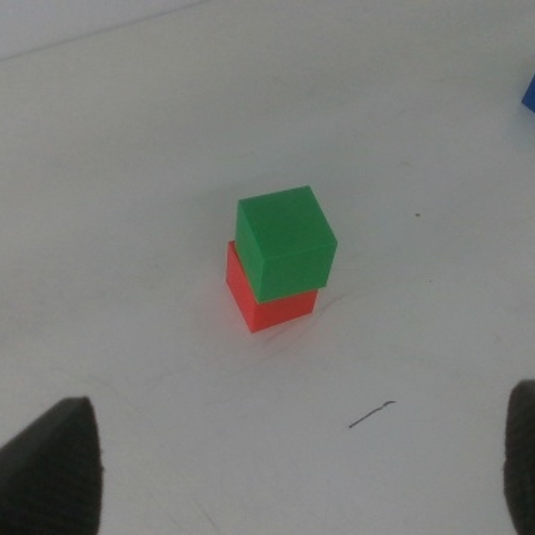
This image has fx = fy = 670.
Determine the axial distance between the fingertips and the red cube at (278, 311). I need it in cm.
~34 cm
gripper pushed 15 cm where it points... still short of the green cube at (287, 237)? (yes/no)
yes
